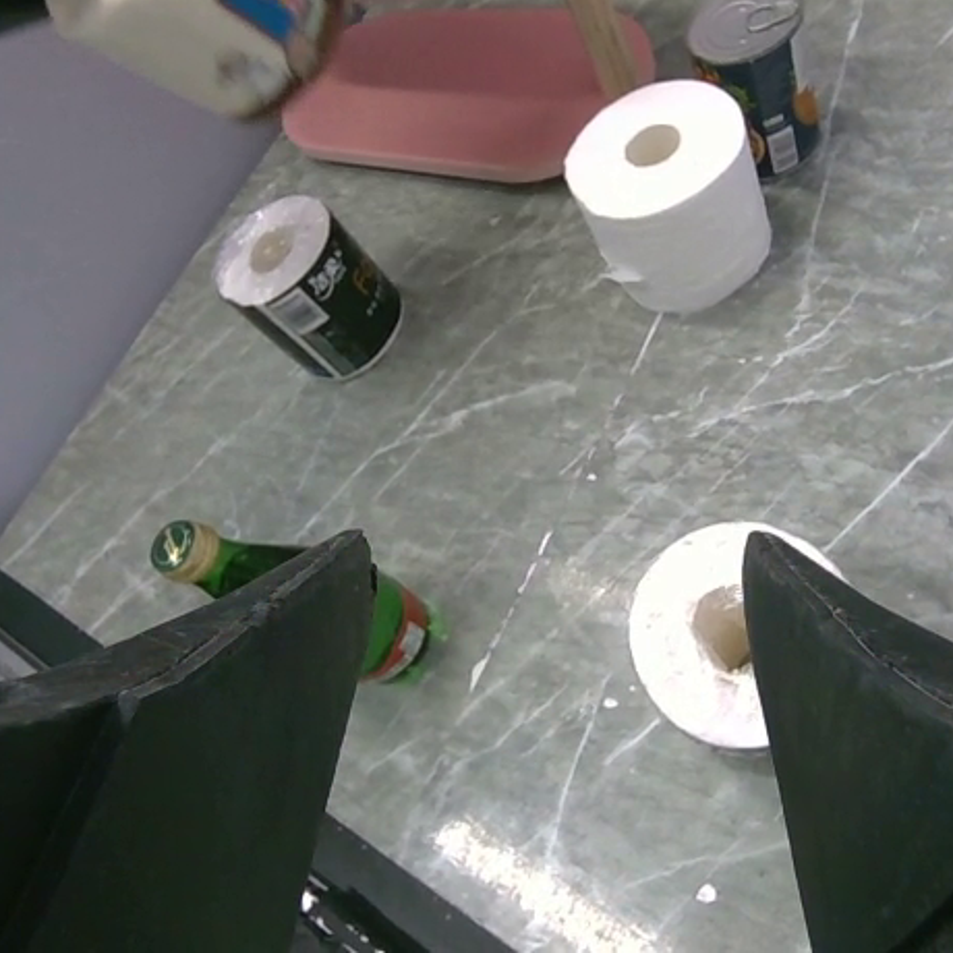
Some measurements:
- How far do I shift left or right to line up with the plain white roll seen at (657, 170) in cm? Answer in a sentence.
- In the left-right direction, the plain white roll seen at (657, 170) is displaced from the claw by 4.7 centimetres to the right.
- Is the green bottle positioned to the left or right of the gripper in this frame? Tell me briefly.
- The green bottle lies to the gripper's left.
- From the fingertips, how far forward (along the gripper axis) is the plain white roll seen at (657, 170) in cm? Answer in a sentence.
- For the fingertips to be even with the plain white roll seen at (657, 170), the arm must advance 35.6 centimetres.
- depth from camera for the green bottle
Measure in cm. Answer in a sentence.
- Seen from the camera, the green bottle lies at a depth of 36.8 centimetres.
